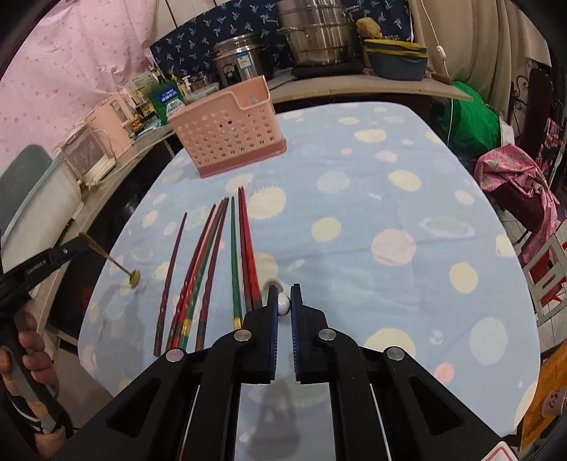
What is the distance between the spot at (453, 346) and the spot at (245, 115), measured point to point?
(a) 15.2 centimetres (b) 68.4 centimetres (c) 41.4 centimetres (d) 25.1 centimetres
c

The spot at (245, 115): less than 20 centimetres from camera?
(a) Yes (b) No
b

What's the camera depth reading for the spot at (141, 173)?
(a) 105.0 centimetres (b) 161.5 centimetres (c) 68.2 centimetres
c

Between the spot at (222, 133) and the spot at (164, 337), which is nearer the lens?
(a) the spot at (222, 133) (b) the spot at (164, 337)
b

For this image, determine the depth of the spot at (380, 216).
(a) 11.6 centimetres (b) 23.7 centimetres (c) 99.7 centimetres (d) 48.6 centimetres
b

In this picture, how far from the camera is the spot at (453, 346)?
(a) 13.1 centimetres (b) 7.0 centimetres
a

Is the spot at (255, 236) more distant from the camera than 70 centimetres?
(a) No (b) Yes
a

